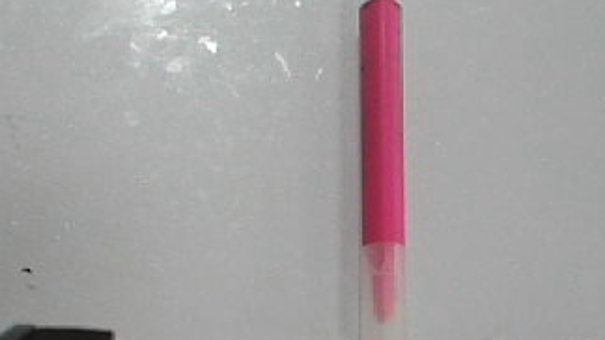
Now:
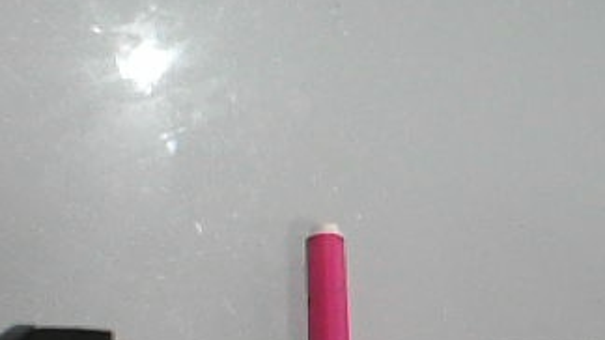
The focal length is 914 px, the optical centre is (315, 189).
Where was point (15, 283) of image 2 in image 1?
[58, 36]
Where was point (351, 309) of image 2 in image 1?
[405, 84]
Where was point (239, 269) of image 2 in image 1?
[290, 38]
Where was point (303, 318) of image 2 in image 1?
[354, 90]
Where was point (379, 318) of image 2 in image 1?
[434, 95]
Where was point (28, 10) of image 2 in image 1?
out of view
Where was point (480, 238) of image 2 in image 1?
[543, 21]
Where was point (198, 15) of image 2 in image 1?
out of view
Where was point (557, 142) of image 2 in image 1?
out of view
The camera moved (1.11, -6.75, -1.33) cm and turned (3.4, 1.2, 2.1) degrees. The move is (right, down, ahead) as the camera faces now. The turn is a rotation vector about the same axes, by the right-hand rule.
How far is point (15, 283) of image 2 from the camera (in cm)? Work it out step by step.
Match in image 1: (58, 36)
Lens distortion: small
Corrected for the turn = (58, 36) rotated by (-3.4, -1.2, -2.1) degrees = (35, 100)
Shift in y = 100 - 283 = -183 px
Pixels from centre = 100 - 189 = -89 px
Depth = (focal length * move down - pixels from centre * move ahead) / shift = (914 * (-6.75) - (-89) * (-1.33)) / (-183) = (-6169.5 - 118.37) / (-183) = -6287.87 / (-183) = 34.4 cm
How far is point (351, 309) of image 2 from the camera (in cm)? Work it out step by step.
Match in image 1: (405, 84)
Lens distortion: small
Corrected for the turn = (405, 84) rotated by (-3.4, -1.2, -2.1) degrees = (382, 136)
Shift in y = 136 - 309 = -173 px
Pixels from centre = 136 - 189 = -53 px
Depth = (focal length * move down - pixels from centre * move ahead) / shift = (914 * (-6.75) - (-53) * (-1.33)) / (-173) = (-6169.5 - 70.49) / (-173) = -6239.99 / (-173) = 36.1 cm
